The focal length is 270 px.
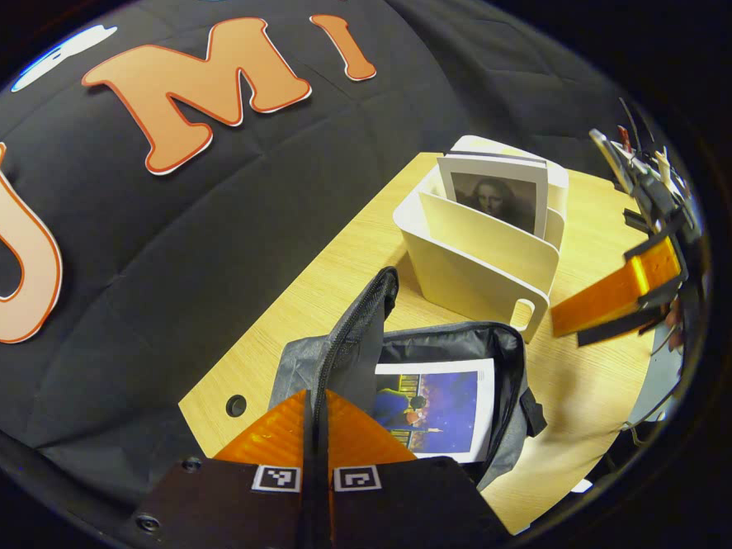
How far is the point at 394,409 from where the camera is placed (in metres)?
0.32

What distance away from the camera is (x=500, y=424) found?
258mm

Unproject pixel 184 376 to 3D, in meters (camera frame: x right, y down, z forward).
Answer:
(-0.394, 0.260, 0.442)

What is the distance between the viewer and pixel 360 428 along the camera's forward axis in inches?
3.70

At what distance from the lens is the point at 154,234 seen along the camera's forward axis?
0.988 feet

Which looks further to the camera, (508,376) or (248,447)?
(508,376)

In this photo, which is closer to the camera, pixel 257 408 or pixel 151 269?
pixel 151 269

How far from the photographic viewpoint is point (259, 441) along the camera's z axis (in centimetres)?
7.6

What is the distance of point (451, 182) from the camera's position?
369 mm

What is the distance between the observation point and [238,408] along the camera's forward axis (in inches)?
16.49

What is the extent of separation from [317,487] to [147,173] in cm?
42.4

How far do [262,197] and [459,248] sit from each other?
1.216ft

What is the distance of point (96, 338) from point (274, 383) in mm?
342

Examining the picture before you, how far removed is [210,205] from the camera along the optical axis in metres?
0.37

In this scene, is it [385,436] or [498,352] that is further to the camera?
[498,352]

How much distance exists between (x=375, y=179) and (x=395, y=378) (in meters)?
0.60

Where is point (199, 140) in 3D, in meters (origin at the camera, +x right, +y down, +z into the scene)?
(-0.236, -0.240, 0.293)

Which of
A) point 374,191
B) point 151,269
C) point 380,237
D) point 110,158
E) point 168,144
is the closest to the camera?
point 110,158

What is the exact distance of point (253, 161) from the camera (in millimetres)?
396

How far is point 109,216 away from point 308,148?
1.323 feet

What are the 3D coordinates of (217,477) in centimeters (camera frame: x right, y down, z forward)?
(-3.9, 6.8, 4.5)

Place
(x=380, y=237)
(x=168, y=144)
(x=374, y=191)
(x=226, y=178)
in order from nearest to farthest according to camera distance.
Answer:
(x=168, y=144), (x=226, y=178), (x=380, y=237), (x=374, y=191)

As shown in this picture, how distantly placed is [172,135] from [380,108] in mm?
565
